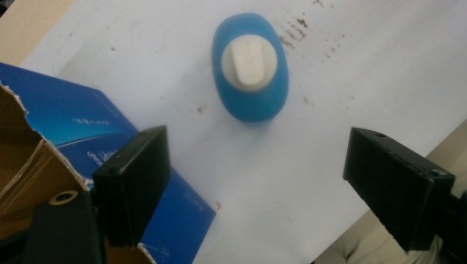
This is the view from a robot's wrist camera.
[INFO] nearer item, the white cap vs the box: The white cap
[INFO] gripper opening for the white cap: 1.2 in
